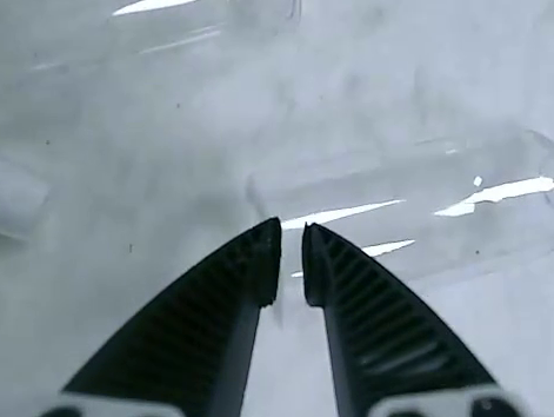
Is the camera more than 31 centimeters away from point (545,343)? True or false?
False.
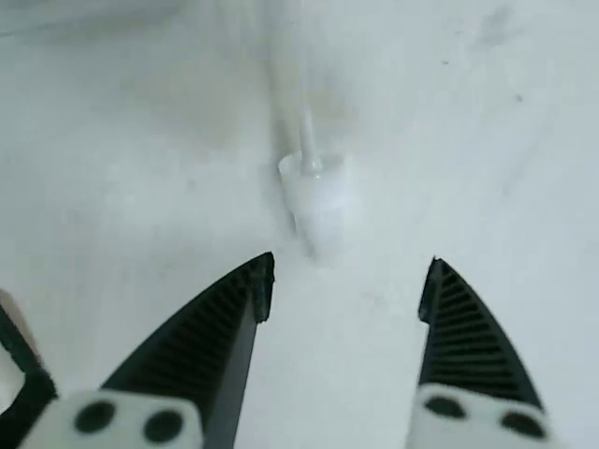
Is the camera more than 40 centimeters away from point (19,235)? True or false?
False.
